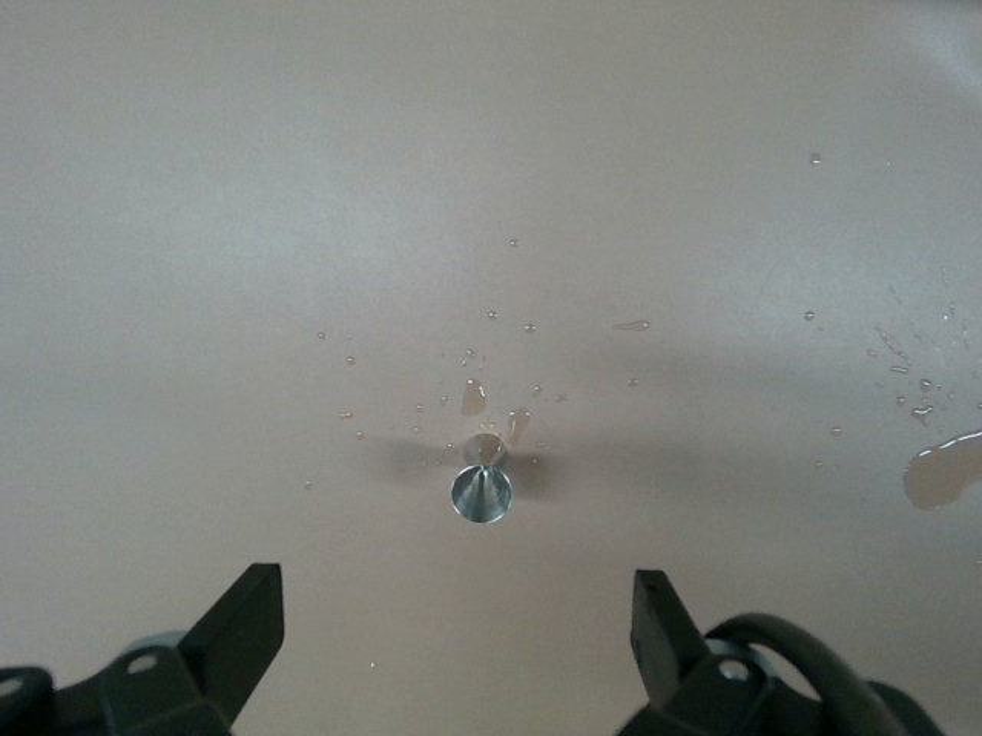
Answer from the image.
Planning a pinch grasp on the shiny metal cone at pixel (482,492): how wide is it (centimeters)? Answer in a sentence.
Width-wise, the shiny metal cone at pixel (482,492) comes in at 4.7 centimeters.
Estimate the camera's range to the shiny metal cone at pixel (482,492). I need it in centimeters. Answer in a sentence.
The shiny metal cone at pixel (482,492) appears at a camera distance of 47.0 centimeters.
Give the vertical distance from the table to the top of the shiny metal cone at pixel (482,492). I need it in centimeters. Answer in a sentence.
The top of the shiny metal cone at pixel (482,492) is 11.6 centimeters above the table.
